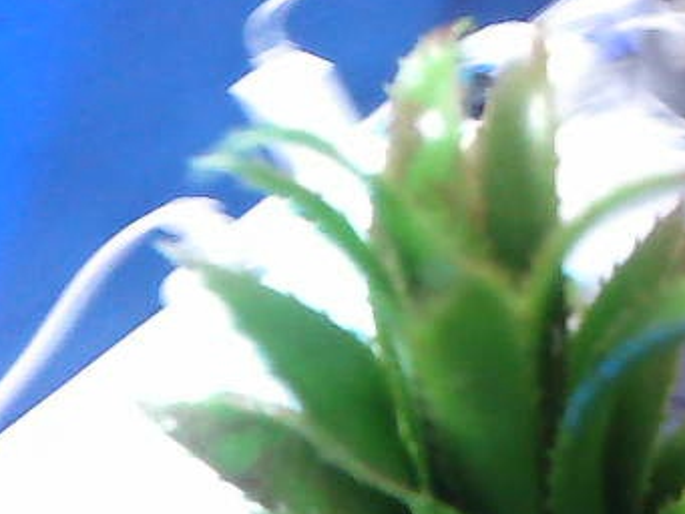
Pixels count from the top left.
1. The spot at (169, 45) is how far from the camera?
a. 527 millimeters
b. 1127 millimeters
a. 527 millimeters
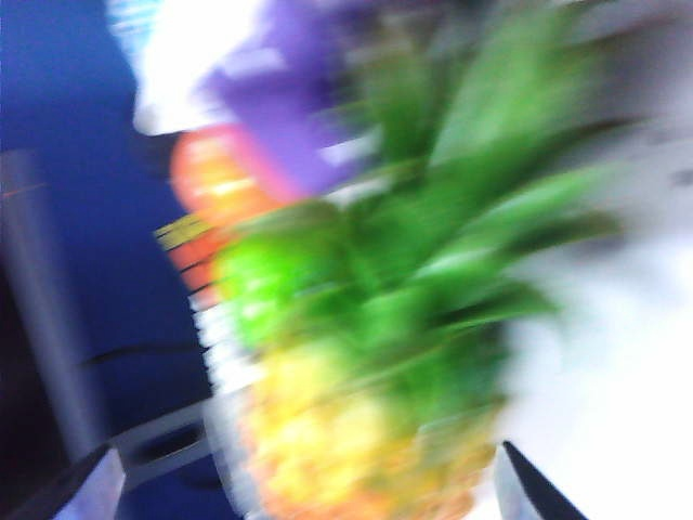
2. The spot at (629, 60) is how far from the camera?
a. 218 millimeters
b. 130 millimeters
b. 130 millimeters
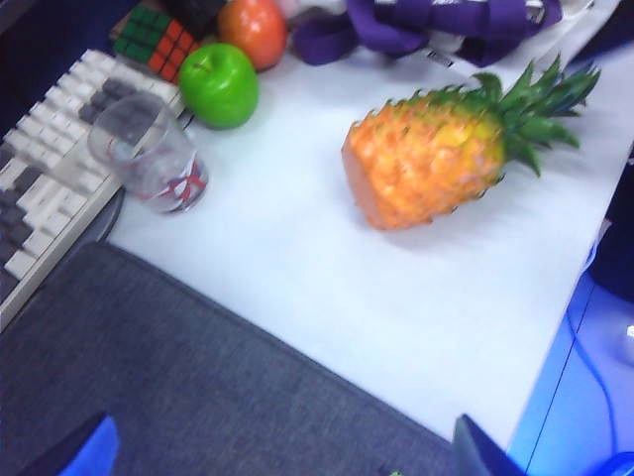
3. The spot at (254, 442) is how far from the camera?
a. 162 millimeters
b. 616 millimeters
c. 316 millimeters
c. 316 millimeters
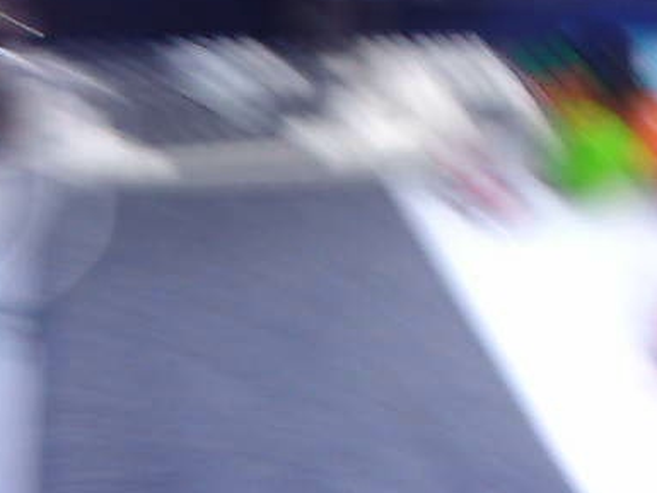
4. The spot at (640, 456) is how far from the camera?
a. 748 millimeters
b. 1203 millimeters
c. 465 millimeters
c. 465 millimeters
